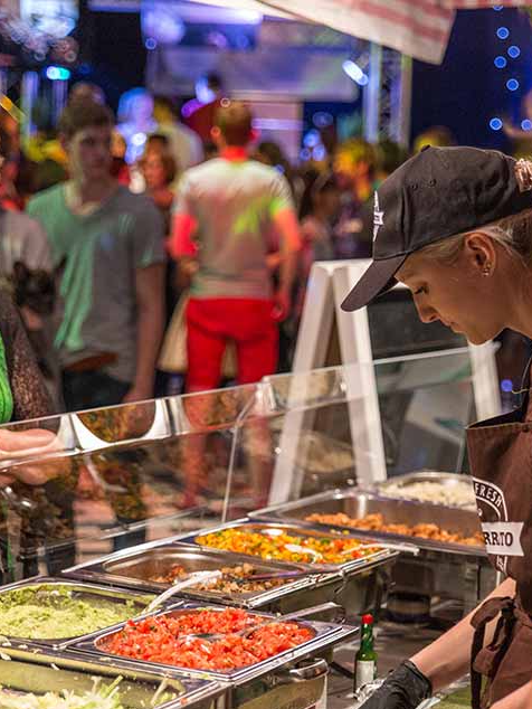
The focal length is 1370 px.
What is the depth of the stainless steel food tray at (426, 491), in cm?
469.5
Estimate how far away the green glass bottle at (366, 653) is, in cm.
321.1
